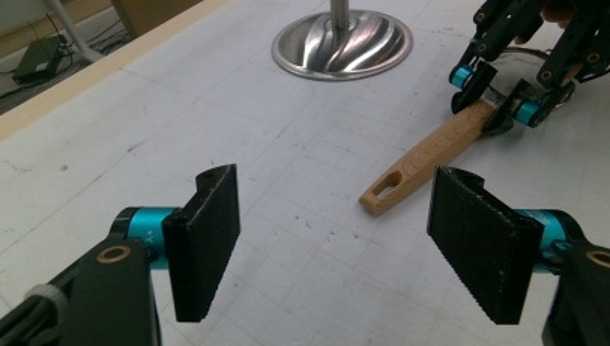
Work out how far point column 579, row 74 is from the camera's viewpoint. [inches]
7.8in

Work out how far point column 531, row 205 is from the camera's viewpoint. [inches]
7.9in

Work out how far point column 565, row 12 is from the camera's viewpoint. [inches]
8.6in

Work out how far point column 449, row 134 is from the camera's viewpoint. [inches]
8.8in

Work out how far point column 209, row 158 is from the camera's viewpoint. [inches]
10.0in

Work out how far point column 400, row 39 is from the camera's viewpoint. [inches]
13.0in

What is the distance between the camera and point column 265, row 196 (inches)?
8.9in

